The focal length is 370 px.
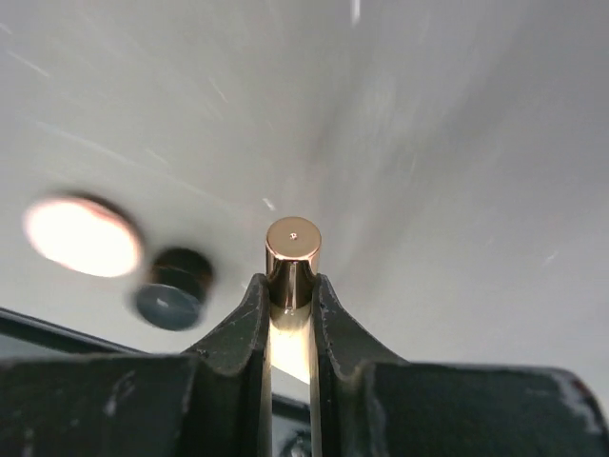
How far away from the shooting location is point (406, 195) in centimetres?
20.2

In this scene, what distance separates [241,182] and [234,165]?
0.035 feet

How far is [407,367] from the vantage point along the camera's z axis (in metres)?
0.034

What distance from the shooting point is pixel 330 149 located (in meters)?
0.188

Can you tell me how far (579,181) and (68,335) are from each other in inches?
15.14

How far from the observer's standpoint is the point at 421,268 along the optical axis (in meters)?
0.234

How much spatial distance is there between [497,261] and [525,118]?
0.091 metres

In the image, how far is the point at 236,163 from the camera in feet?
0.644

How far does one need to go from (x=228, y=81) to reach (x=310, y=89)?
38 millimetres

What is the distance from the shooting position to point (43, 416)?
31mm

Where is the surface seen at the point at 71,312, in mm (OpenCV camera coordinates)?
(-181, 63, 288)

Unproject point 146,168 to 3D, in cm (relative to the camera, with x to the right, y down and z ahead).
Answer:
(-8.6, -3.5, 20.2)

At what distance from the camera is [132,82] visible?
0.173 metres

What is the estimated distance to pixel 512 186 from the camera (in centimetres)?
19.4

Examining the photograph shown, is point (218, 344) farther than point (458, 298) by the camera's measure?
No

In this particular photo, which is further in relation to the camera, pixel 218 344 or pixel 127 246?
pixel 127 246

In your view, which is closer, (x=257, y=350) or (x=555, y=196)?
(x=257, y=350)

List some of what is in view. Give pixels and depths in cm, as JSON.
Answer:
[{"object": "shiny copper-coloured cap", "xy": [293, 243], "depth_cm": 11.4}]
